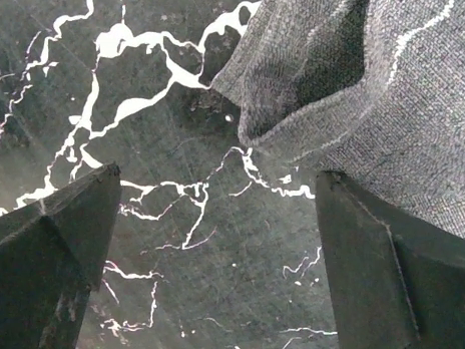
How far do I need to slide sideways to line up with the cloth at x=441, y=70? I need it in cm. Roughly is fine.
Right by 7 centimeters

